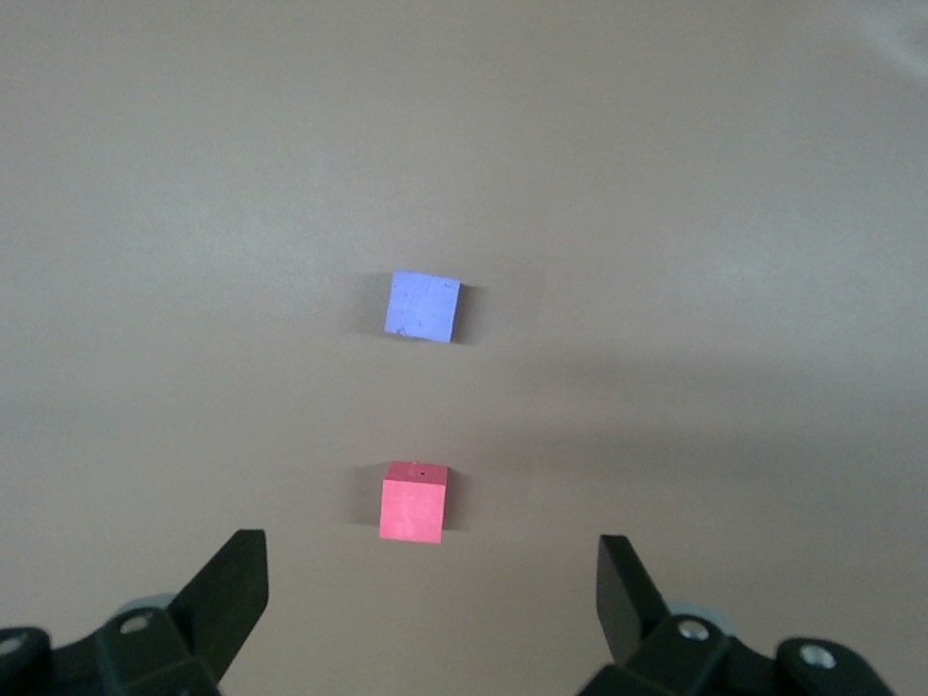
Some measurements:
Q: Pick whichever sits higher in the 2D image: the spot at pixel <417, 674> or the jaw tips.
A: The jaw tips.
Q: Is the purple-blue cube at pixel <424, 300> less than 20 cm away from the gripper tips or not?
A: No.
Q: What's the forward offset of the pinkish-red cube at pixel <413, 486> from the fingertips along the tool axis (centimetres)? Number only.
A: 36.4
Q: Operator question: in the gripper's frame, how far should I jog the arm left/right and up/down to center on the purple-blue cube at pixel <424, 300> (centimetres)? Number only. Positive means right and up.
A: (-3.1, 8.0)
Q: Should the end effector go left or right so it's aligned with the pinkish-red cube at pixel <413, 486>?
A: left
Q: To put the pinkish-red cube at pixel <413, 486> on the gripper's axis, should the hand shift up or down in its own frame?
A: down
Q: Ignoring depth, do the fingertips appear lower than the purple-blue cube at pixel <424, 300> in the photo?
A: Yes.
